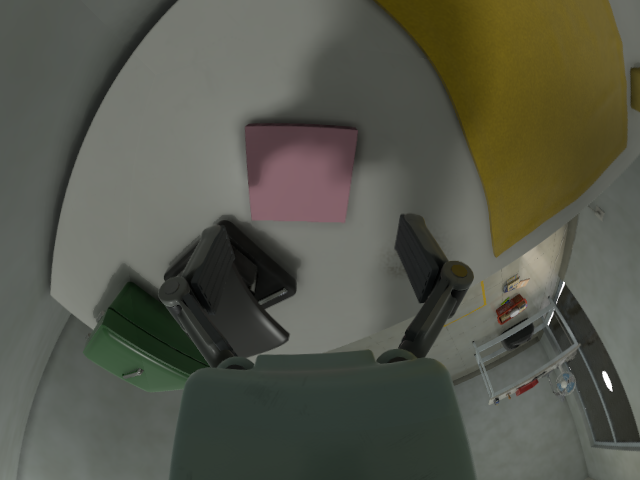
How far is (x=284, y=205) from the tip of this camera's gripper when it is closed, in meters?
0.06

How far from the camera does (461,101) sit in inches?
5.48

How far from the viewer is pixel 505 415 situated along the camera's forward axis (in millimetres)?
2259

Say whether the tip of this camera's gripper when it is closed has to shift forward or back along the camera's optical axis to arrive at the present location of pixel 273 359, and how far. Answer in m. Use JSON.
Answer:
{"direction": "back", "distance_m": 0.077}

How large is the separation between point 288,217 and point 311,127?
0.240 ft

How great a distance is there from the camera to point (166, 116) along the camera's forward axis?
0.463 feet

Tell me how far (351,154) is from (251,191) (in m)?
0.08

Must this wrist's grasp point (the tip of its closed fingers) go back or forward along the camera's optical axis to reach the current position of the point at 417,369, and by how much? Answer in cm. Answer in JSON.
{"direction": "back", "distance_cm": 8.7}

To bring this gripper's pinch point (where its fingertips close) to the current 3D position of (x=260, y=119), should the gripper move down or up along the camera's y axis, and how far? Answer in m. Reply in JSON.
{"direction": "up", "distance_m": 0.081}

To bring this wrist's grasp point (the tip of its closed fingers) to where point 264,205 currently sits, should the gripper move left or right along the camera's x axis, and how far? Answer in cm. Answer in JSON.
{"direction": "left", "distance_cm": 3.9}

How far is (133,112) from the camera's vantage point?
134mm

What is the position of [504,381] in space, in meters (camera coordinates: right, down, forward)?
(2.943, 2.257, 2.641)

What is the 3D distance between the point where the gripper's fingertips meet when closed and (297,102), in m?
0.09

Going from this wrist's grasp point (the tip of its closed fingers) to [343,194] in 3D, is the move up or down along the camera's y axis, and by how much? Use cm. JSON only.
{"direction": "up", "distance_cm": 3.2}

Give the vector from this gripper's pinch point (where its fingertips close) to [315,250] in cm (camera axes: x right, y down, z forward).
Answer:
(0.0, 1.2, 9.1)

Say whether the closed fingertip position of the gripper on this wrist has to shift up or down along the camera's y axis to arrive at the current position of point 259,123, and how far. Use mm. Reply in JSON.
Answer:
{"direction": "up", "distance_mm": 78}

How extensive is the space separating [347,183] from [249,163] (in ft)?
0.24

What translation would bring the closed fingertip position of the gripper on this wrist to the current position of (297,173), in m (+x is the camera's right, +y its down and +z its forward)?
(-0.012, -0.045, 0.033)

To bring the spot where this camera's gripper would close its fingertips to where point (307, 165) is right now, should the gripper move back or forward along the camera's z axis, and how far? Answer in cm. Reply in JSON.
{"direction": "forward", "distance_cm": 2.9}

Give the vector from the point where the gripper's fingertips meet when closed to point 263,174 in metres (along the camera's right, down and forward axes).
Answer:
(-0.037, -0.045, 0.032)
